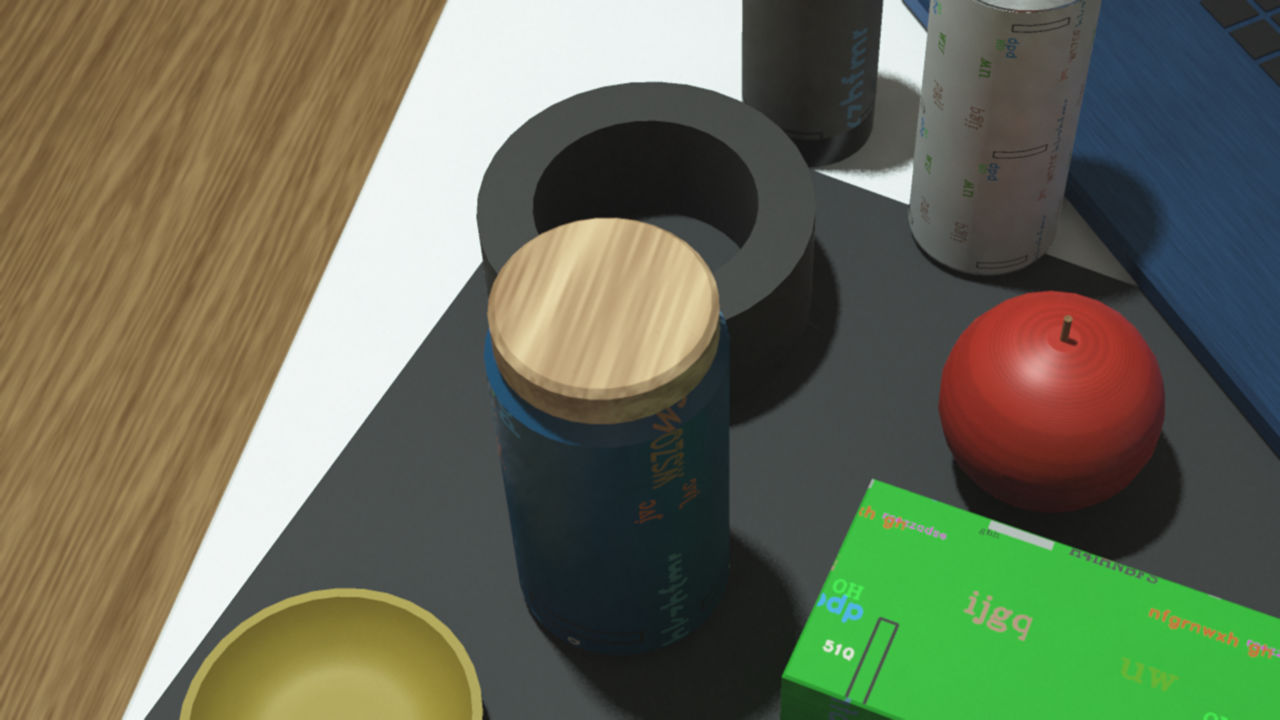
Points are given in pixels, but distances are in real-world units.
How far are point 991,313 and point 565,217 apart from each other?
165mm

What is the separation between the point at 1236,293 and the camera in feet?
2.29

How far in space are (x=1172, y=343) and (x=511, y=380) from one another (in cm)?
27.0

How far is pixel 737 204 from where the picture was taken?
2.356ft

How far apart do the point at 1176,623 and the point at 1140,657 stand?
0.01 metres

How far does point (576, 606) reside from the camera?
612 millimetres

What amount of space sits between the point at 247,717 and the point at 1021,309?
26.9 centimetres

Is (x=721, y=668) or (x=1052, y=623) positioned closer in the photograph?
(x=1052, y=623)

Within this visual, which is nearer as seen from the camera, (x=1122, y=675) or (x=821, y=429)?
(x=1122, y=675)

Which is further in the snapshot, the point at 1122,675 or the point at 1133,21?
the point at 1133,21

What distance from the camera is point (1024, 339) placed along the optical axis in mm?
626

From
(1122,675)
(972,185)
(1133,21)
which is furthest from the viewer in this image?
(1133,21)

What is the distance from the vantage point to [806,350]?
70.6 cm

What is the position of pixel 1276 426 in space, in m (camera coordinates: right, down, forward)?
(0.208, 0.022, 0.667)

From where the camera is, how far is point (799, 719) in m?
0.55

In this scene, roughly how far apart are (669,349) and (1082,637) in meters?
0.13

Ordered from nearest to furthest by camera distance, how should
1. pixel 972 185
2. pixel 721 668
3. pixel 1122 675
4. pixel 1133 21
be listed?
pixel 1122 675, pixel 721 668, pixel 972 185, pixel 1133 21

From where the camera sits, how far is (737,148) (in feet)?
2.29

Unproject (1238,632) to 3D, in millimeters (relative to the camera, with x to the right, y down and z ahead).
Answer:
(159, 72, 542)

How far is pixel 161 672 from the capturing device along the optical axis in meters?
0.64

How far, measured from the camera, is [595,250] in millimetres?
556

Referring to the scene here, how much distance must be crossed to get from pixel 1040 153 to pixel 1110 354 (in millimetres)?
83

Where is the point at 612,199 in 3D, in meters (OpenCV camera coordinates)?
(-0.010, -0.058, 0.738)
